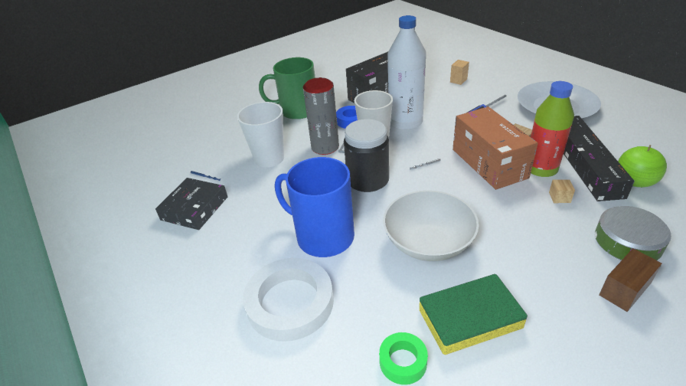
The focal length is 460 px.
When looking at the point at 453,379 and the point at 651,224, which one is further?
the point at 651,224

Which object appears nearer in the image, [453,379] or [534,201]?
[453,379]

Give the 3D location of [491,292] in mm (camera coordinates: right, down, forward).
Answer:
(183, 123, 567)

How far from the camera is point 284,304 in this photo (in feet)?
1.992

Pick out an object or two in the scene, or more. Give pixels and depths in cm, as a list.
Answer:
- can [632, 232]: 61.4 cm
- mug [320, 212]: 61.0 cm
- block [629, 279]: 55.2 cm

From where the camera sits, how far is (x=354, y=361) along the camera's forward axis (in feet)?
1.766

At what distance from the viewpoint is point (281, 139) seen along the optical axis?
2.700ft

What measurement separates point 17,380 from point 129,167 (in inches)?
23.14

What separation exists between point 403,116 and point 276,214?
1.065 feet

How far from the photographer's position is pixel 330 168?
2.178 feet

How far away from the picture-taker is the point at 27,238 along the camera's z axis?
63.0 cm

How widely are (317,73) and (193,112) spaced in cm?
31.0

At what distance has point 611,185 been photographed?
694mm

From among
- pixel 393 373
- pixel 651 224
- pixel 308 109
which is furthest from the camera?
pixel 308 109

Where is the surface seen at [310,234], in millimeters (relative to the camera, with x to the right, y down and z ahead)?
(-45, 58, 640)

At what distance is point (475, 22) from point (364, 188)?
78.6cm

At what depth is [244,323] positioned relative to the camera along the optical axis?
58.9 centimetres

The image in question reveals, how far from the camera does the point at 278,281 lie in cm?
63.2
